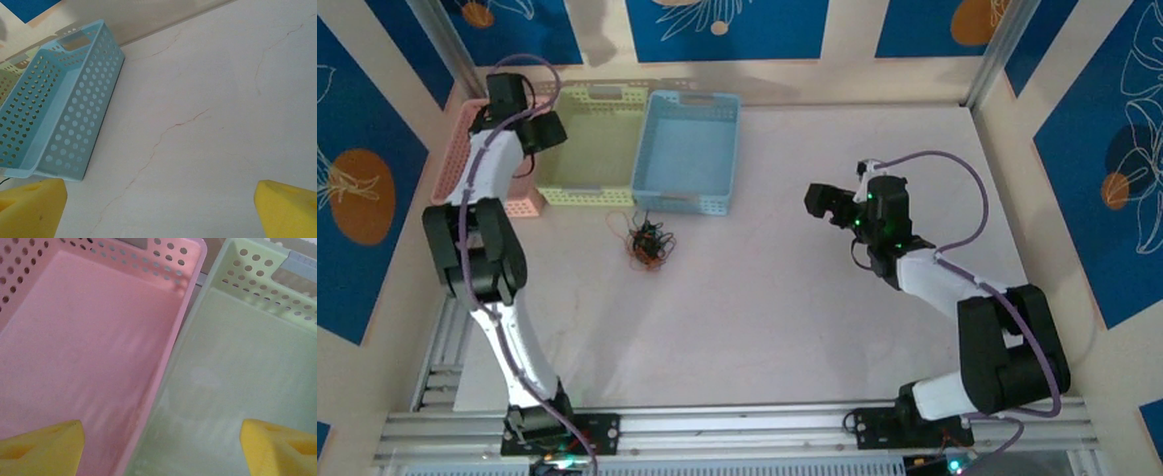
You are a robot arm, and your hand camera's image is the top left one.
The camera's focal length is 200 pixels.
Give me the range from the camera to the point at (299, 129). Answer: About 19.2 centimeters
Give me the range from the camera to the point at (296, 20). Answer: About 25.4 centimeters
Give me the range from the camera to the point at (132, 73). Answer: About 36.7 centimeters
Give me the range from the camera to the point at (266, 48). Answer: About 25.6 centimeters
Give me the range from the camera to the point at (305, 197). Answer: About 7.3 centimeters
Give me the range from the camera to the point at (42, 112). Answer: About 43.9 centimeters
